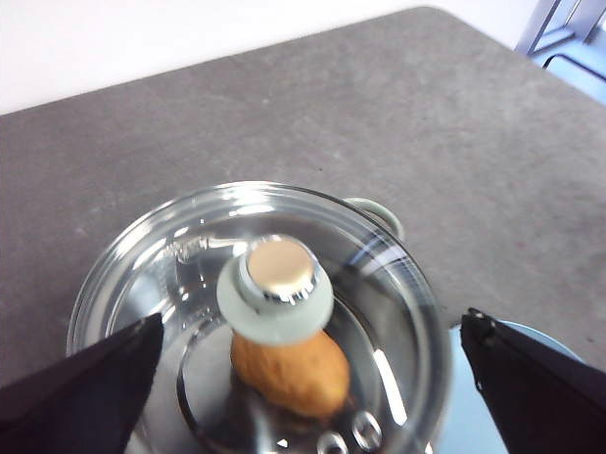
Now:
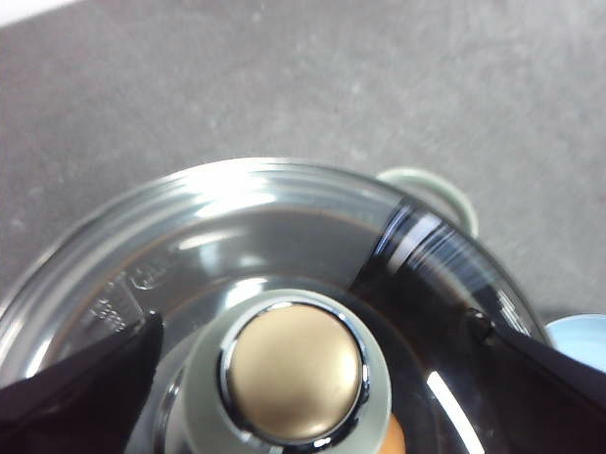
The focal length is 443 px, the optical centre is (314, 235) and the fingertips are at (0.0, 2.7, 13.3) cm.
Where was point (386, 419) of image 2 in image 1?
[326, 306]
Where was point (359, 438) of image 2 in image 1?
[312, 308]
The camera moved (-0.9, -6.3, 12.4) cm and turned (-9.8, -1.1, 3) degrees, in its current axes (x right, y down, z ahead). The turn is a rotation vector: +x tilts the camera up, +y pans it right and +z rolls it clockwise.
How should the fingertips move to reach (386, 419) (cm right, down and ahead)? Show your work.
In image 1: (326, 306)
Lens distortion: small
Without the rotation = (326, 306) rotated by (9.8, 1.1, -3) degrees = (336, 229)
Parallax in y = 229 - 419 = -190 px
Pixels from centre = 229 - 235 = -6 px
Depth = (focal length * move down - pixels from centre * move ahead) / parallax = (443 * (-6.3) - (-6) * 12.4) / (-190) = (-2790.9 - (-74.4)) / (-190) = -2716.5 / (-190) = 14.3 cm
Right of the camera = (x - centre x) * depth / focal length = (386 - 314) * 14.3 / 443 = 2.3 cm
Down from the camera = (y - centre y) * depth / focal length = (419 - 235) * 14.3 / 443 = 5.9 cm
From the fingertips = (right, down, depth) - fingertips = (2.3, 5.9, 14.3) - (0.0, 2.7, 13.3) = (2.3, 3.2, 1.0) cm
Is that point where the fingertips would close? no
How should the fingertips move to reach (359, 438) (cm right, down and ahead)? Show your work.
In image 1: (312, 308)
Lens distortion: small
Without the rotation = (312, 308) rotated by (9.8, 1.1, -3) degrees = (322, 231)
Parallax in y = 231 - 438 = -207 px
Pixels from centre = 231 - 235 = -4 px
Depth = (focal length * move down - pixels from centre * move ahead) / parallax = (443 * (-6.3) - (-4) * 12.4) / (-207) = (-2790.9 - (-49.6)) / (-207) = -2741.3 / (-207) = 13.2 cm
Right of the camera = (x - centre x) * depth / focal length = (359 - 314) * 13.2 / 443 = 1.3 cm
Down from the camera = (y - centre y) * depth / focal length = (438 - 235) * 13.2 / 443 = 6.0 cm
From the fingertips = (right, down, depth) - fingertips = (1.3, 6.0, 13.2) - (0.0, 2.7, 13.3) = (1.3, 3.3, -0.1) cm
Is that point where the fingertips would close? no
